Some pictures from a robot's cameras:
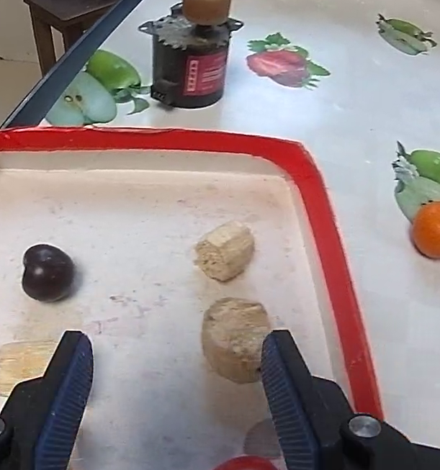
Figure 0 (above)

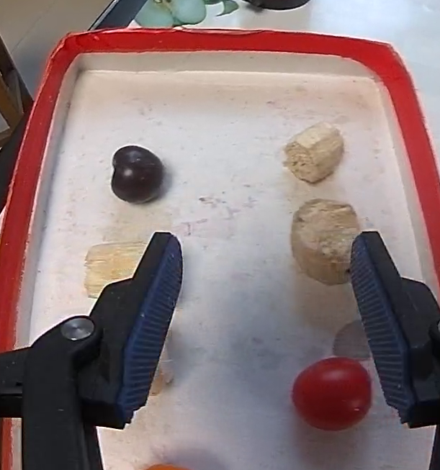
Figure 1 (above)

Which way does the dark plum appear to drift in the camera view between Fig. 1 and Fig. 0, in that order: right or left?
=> left
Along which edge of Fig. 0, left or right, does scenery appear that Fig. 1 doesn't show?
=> right
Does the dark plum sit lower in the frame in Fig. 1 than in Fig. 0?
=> no
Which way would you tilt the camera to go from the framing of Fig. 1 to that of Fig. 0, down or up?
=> up
